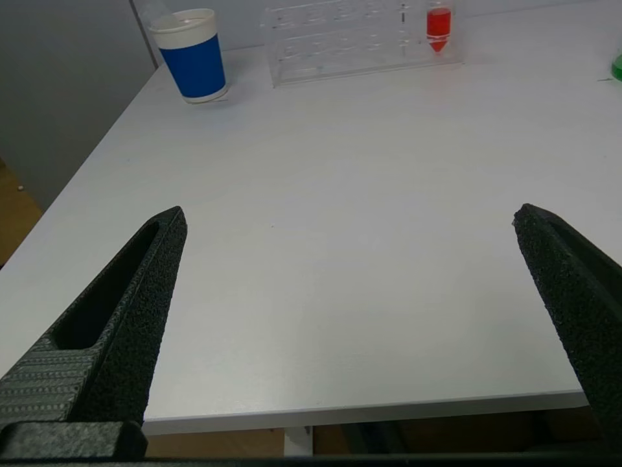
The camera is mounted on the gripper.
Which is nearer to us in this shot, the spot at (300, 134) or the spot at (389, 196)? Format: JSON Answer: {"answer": "spot at (389, 196)"}
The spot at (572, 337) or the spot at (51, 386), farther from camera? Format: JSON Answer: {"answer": "spot at (572, 337)"}
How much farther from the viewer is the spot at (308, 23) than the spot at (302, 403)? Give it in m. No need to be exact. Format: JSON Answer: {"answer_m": 0.38}
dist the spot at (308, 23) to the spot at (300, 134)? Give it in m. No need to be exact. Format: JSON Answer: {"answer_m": 0.27}
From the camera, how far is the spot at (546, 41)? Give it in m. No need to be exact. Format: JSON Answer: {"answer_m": 0.52}
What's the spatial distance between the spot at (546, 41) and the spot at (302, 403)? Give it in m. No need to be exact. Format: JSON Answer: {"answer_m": 0.54}
